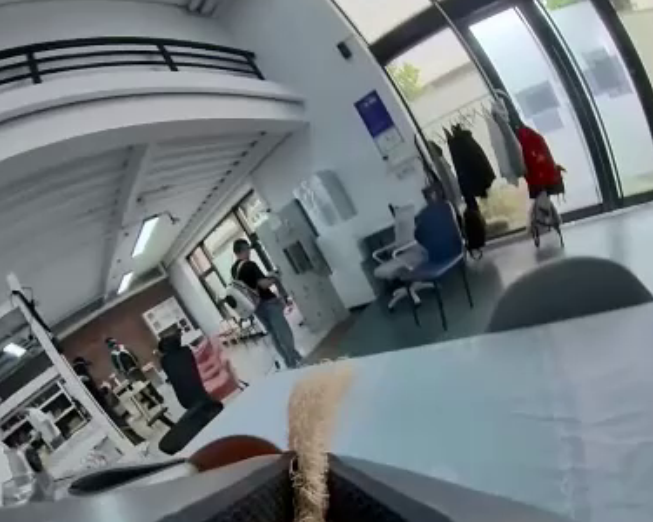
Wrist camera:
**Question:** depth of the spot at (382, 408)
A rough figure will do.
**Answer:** 0.3 m.

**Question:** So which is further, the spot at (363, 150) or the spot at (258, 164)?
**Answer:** The spot at (258, 164), I'd say.

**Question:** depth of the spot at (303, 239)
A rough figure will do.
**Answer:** Roughly 3.4 m from the viewpoint.

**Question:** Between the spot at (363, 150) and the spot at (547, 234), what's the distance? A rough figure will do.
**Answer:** Just about 2.2 m.

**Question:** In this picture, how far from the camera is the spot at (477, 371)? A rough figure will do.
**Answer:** Around 0.3 m.

